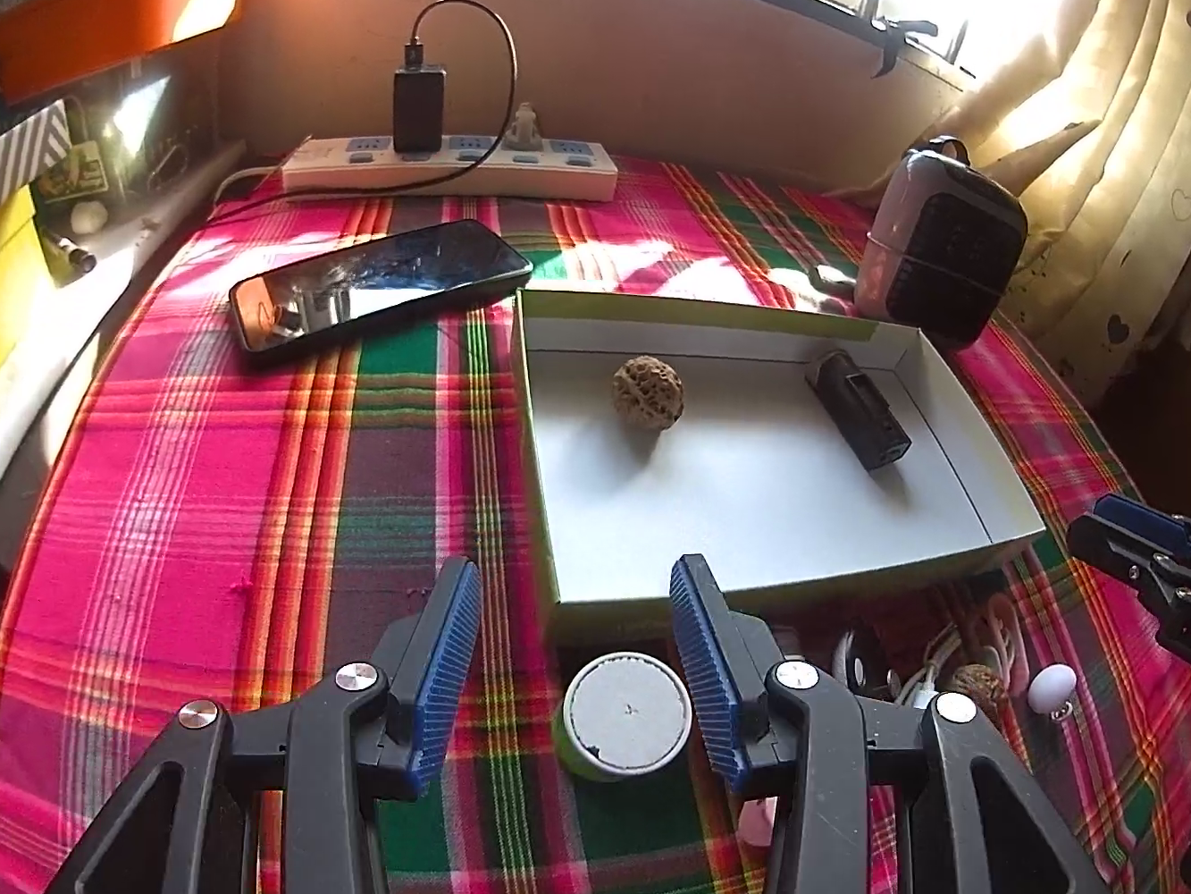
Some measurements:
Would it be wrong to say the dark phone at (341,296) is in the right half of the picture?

Yes.

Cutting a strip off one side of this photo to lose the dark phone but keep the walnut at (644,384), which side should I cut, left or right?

Left.

